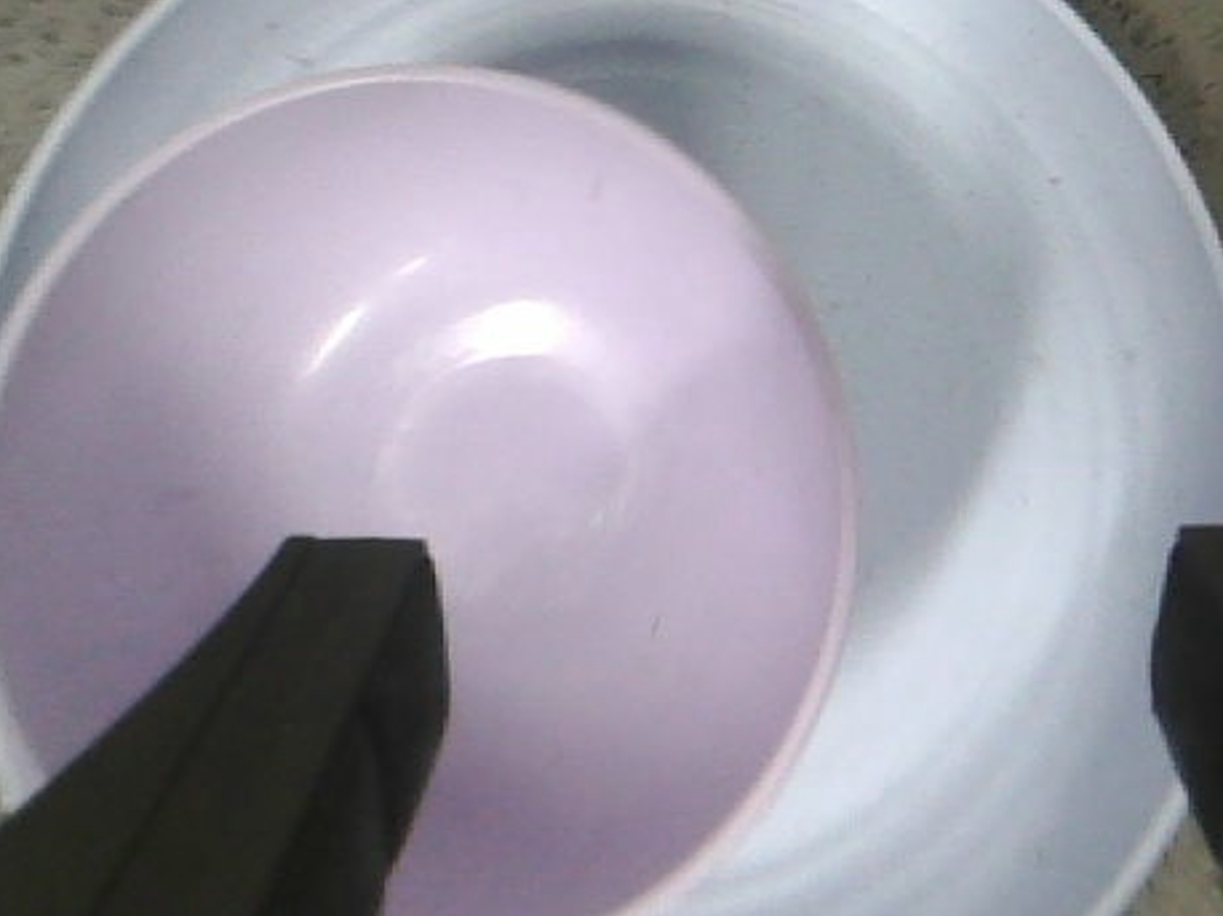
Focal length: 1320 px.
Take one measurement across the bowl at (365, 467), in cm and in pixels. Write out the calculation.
Physical size ≈ 13.4 cm
Edge pixels: (22, 297), (821, 694)
Apparent size = √((821 − 22)² + (694 − 297)²) = 892 px
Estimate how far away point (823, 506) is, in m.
0.193
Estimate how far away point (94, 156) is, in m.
0.243
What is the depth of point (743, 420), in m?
0.228
